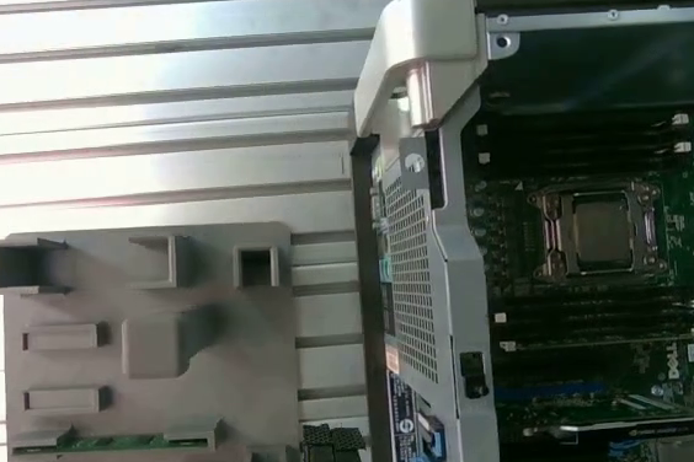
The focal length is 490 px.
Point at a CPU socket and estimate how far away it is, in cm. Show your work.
Position in the image: (599, 227)
Opposite edges: (544, 236), (655, 227)
Size in the image = sqrt((655 - 544)^2 + (236 - 227)^2) = 111 px
Real size: about 8.4 cm
Depth = focal length * real size / size in the image = 490 * 8.4 / 111 = 37.1 cm
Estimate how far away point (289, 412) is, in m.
0.36
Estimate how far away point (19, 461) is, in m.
0.36
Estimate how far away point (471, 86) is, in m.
0.22
